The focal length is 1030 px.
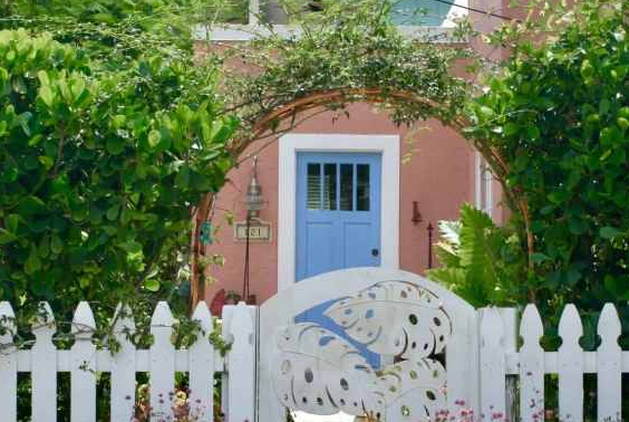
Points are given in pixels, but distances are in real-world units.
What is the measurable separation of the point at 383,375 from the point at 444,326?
0.39 m

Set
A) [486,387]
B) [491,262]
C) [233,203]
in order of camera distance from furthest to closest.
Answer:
[233,203]
[491,262]
[486,387]

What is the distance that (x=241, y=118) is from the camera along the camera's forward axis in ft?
18.0

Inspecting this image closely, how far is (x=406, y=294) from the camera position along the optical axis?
16.5 ft

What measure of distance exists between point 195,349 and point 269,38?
1679 millimetres

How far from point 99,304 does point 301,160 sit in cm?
633

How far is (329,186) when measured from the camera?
37.0 feet

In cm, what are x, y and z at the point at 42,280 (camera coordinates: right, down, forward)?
(-125, 32, 485)

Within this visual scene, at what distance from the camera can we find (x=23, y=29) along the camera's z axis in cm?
525

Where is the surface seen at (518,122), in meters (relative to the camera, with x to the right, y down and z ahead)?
(0.98, -0.43, 4.97)

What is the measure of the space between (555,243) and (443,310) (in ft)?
2.11

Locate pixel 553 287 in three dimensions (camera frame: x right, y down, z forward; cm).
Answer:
(117, 37, 499)

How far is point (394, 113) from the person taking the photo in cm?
561

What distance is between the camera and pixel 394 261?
11010mm

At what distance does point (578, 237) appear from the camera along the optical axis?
199 inches

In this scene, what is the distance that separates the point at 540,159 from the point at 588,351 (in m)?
0.95

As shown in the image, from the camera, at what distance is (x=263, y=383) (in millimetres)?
4972

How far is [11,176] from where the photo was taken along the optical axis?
185 inches

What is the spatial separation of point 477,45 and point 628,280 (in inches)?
196

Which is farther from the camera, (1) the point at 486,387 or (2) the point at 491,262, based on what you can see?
(2) the point at 491,262

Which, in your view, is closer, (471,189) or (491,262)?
(491,262)

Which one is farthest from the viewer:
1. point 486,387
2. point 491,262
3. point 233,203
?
point 233,203

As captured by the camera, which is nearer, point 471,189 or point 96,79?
point 96,79
